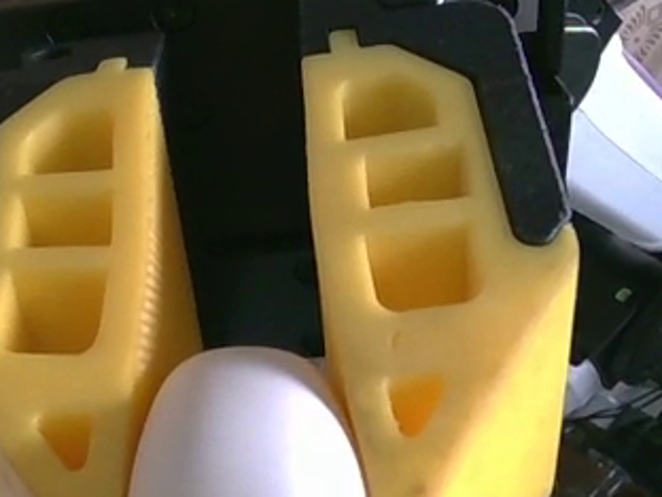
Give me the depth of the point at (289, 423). approximately 0.067m
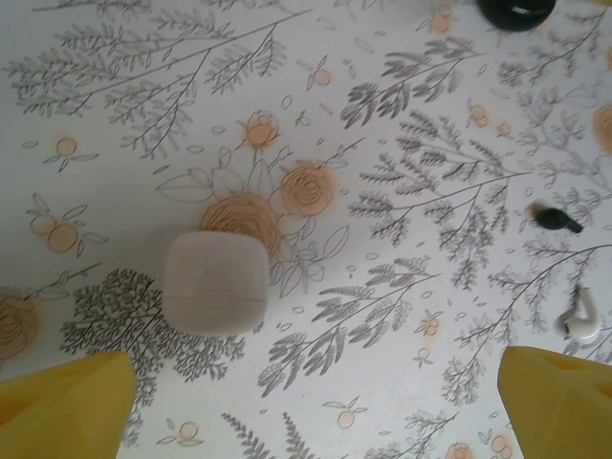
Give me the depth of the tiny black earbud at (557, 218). approximately 0.215m
